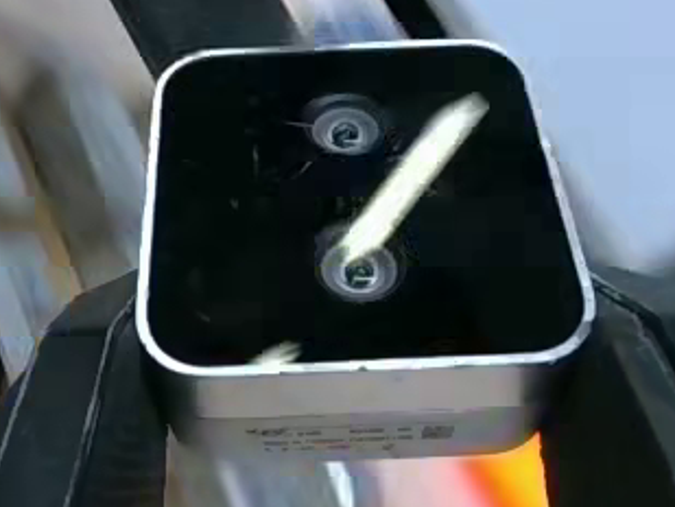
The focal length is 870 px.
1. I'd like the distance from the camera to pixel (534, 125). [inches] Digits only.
3.7
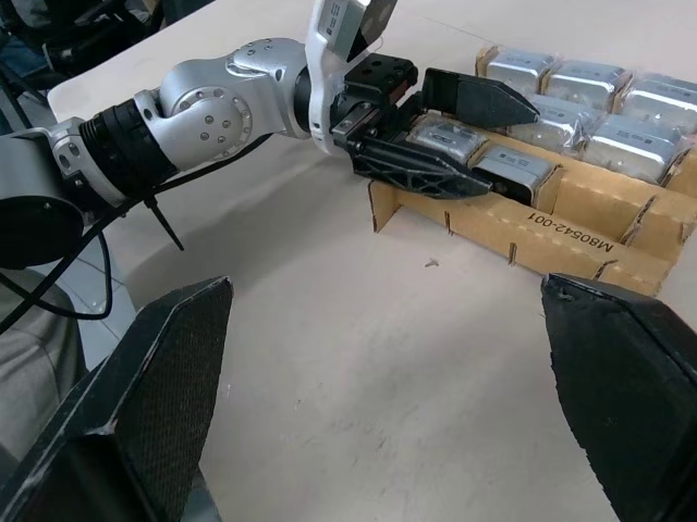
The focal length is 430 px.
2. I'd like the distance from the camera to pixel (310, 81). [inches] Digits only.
10.0
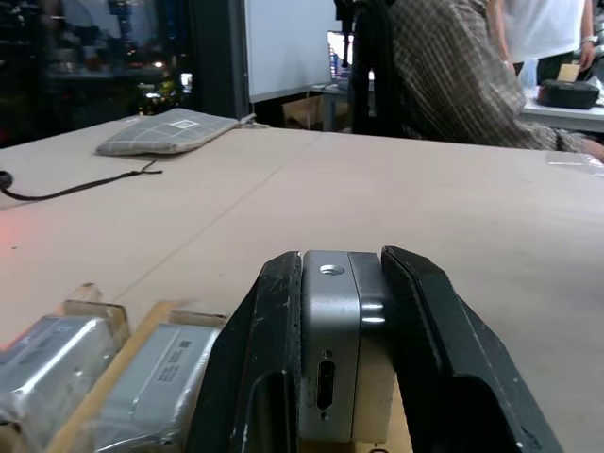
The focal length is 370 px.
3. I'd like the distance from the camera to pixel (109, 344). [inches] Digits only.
5.5
